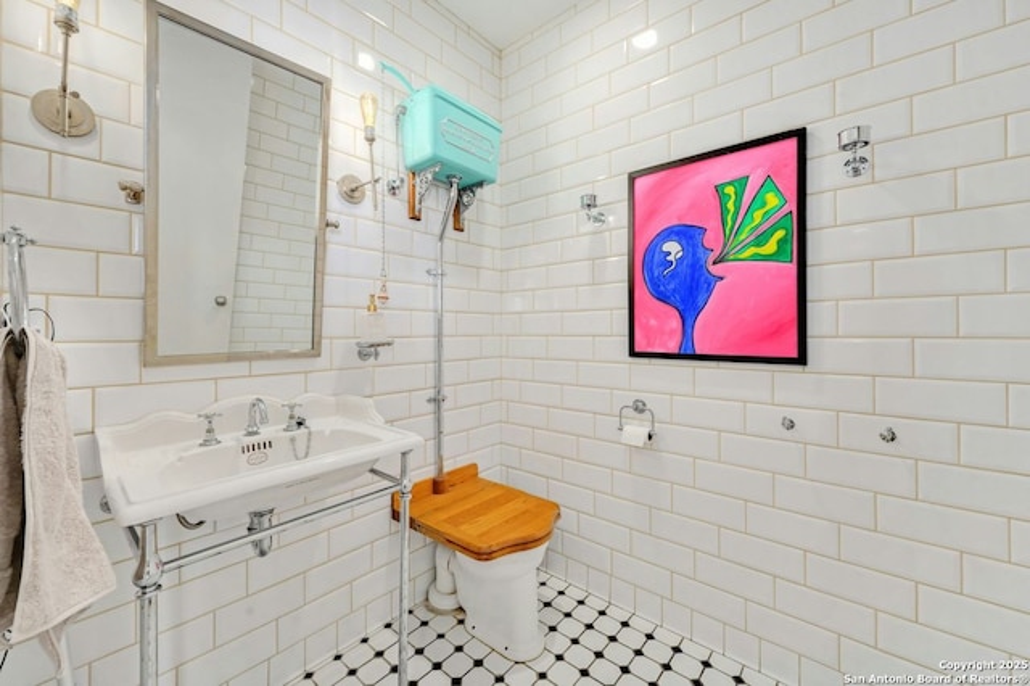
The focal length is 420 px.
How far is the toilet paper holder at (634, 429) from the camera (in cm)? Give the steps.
Edge pixels: (637, 398), (637, 446)
True span ≈ 18.6 cm
Apparent span = 446 - 398 = 48 px
Distance from the camera = focal length * true span / apparent span = 420 * 18.6 / 48 = 162.8 cm
